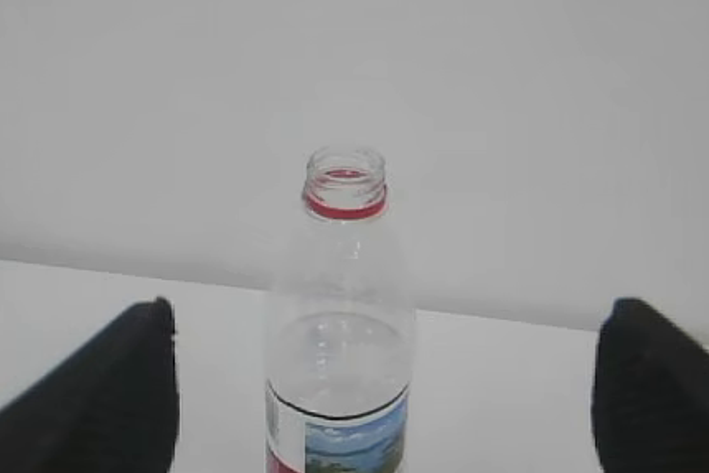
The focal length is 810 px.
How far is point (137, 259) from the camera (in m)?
0.616
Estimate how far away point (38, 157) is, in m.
0.583
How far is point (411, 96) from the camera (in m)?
0.517
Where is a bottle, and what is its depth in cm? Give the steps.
Position in the image: (340, 327)
Opposite edges: (265, 364), (410, 370)
Size in the image = √((410 - 265)² + (370 - 364)²) = 145 px
Actual size ≈ 6.0 cm
Depth = focal length · actual size / size in the image = 810 · 6.0 / 145 = 33.5 cm
